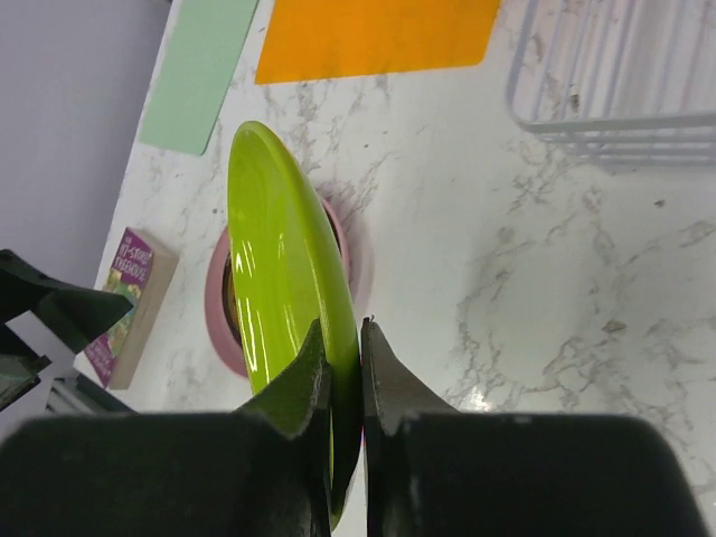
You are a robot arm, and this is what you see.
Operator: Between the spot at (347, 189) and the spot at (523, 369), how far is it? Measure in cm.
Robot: ~23.0 cm
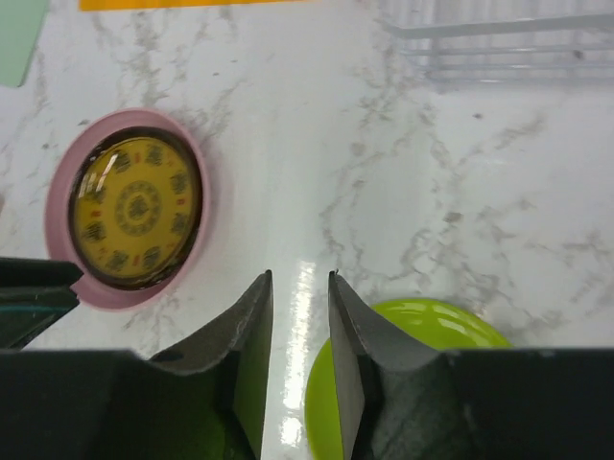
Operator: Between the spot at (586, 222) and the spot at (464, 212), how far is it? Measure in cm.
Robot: ~8.0 cm
